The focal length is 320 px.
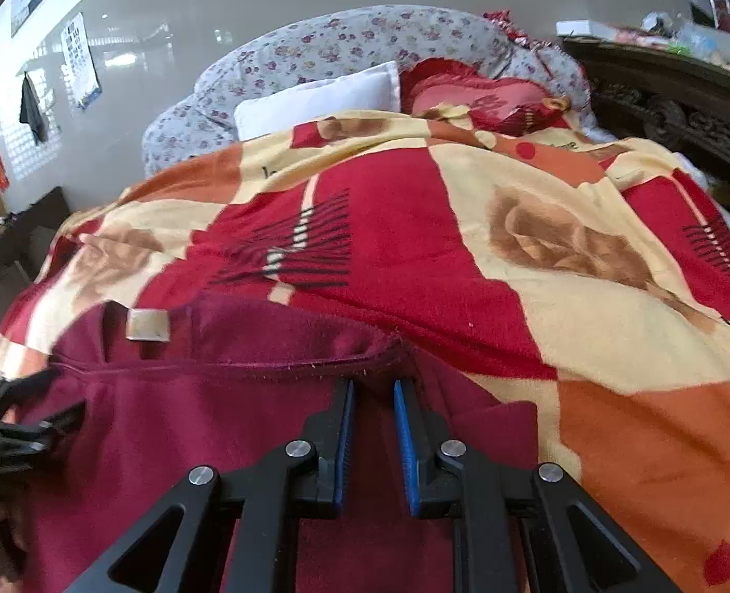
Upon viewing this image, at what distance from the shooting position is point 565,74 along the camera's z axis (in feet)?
1.894

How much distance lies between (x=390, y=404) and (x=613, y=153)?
0.493 m

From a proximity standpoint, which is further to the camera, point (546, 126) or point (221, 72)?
point (221, 72)

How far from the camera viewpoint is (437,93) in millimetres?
609

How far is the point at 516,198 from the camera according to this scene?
25.9 cm

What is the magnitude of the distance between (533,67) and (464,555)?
0.954 m

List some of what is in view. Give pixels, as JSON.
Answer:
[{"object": "blanket", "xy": [558, 269]}]

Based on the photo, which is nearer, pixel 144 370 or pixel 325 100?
pixel 144 370

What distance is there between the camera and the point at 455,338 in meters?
0.137

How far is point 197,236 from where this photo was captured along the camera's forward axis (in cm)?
29.1

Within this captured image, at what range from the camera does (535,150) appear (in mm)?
351

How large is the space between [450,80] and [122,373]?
80.5 cm

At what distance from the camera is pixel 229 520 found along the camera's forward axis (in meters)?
0.061

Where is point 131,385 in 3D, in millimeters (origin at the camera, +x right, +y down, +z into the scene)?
(-128, 47, 134)

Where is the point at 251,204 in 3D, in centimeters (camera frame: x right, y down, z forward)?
(-13.5, -10.9, 34.9)

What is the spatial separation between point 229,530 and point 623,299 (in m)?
0.201

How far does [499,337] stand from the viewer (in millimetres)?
129

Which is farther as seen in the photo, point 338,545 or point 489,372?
point 489,372
